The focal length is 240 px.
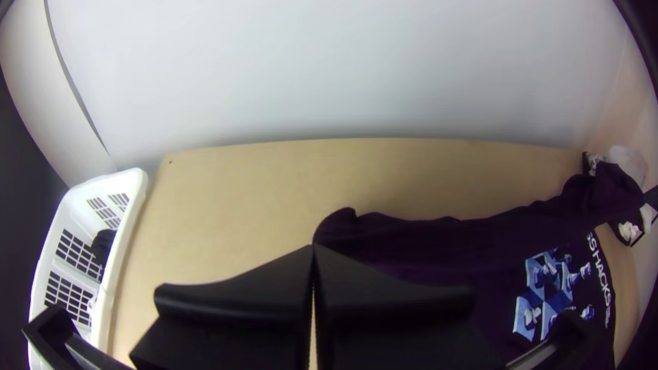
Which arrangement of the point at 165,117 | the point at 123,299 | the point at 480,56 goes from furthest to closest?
the point at 165,117, the point at 480,56, the point at 123,299

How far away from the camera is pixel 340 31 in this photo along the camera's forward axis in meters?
0.32

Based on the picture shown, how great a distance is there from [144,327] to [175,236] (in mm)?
135

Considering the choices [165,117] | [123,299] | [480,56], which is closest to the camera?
[123,299]

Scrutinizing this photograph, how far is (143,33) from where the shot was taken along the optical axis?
0.29 metres

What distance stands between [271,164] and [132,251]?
25.4 centimetres

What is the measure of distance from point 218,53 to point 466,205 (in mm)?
480

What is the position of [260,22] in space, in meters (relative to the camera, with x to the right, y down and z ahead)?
(-0.085, -0.276, 0.314)

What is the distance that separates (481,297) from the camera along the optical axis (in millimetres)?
212

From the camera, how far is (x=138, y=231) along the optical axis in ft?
0.94

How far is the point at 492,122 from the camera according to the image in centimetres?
43.1

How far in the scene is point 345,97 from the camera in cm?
42.7

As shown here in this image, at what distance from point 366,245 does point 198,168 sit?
0.28 metres

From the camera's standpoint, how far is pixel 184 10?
27.8 cm

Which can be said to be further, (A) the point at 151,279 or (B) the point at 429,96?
(B) the point at 429,96

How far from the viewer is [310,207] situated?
0.30 meters

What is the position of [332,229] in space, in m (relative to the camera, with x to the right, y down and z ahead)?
(0.024, 0.046, 0.272)

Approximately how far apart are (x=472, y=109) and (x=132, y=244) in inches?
27.24

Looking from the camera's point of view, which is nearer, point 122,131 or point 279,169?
point 279,169

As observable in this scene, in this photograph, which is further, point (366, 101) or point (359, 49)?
point (366, 101)

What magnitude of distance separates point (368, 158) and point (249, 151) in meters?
0.19

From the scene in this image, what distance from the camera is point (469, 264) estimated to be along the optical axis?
0.24 metres

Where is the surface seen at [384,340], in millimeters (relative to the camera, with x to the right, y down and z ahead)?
(14, 29, 37)
